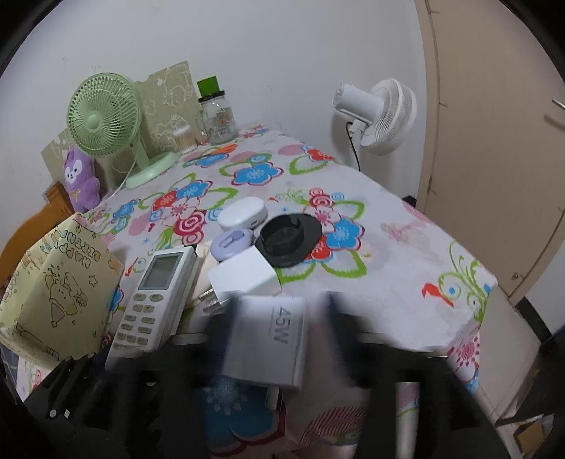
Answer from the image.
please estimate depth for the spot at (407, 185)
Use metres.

1.112 m

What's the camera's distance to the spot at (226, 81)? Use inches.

20.7 in

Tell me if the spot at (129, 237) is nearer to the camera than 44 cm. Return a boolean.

true

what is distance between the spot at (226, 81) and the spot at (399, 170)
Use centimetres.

96.3 cm

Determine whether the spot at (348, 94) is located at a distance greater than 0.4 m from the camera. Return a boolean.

true

